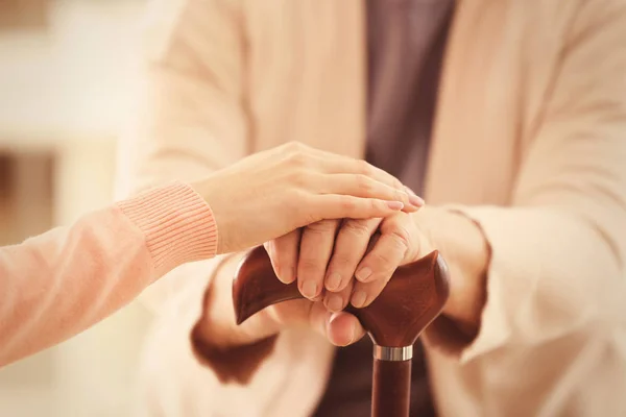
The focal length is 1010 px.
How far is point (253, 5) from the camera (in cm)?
80.2
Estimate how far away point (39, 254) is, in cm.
61.9
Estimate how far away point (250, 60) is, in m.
0.804
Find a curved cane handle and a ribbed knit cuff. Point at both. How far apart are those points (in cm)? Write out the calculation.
Curved cane handle: pixel (377, 317), depth: about 64.7 cm
Ribbed knit cuff: pixel (173, 225), depth: about 62.9 cm
Offset in the image plane: about 14.1 cm
Depth offset = 64.7 - 62.9 = 1.8 cm
Distance = sqrt(offset in the image plane^2 + depth offset^2) = sqrt(14.1^2 + 1.8^2) = 14.2 cm
